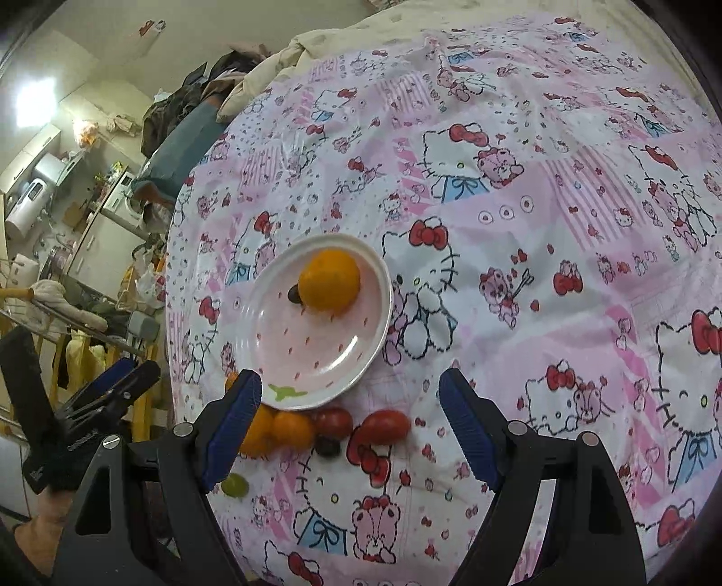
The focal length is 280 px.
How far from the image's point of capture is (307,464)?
9.14 inches

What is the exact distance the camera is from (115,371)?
0.672ft

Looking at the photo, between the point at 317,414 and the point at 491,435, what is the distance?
18.9cm

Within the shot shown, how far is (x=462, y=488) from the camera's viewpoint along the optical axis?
0.148 metres

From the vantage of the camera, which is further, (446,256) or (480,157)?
(480,157)

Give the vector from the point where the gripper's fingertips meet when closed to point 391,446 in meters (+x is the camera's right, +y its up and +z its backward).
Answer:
(0.033, -0.083, -0.075)

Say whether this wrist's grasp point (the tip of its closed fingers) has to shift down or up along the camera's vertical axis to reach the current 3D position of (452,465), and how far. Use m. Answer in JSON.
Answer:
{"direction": "down", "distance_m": 0.080}

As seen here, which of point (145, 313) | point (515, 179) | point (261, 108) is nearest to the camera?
point (515, 179)

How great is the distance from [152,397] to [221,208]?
4.325ft

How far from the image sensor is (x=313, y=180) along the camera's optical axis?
379 mm

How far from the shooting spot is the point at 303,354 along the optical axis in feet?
0.953

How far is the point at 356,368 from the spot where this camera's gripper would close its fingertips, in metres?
0.104

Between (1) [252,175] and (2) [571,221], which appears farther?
(1) [252,175]

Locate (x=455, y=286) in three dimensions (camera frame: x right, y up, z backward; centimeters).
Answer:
(8.9, 1.2, -22.3)

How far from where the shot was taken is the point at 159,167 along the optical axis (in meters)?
0.446

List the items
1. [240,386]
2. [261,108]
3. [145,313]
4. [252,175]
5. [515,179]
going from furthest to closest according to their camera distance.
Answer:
1. [145,313]
2. [261,108]
3. [252,175]
4. [515,179]
5. [240,386]

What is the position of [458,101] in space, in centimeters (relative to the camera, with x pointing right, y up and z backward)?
(15.1, 27.7, -29.2)

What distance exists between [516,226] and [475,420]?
200mm

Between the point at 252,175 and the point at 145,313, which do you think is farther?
the point at 145,313

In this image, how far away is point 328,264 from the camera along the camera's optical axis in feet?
0.857

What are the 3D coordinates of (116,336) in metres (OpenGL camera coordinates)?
(-1.892, -0.291, -1.655)

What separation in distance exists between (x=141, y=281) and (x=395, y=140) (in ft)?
6.658

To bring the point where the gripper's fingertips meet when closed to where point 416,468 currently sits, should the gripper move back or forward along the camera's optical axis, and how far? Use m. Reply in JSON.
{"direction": "forward", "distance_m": 0.050}

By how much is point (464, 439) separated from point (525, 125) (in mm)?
316

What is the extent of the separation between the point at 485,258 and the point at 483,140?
16.2 centimetres

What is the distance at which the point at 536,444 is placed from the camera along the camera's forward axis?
0.061 metres

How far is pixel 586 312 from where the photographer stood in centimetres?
15.9
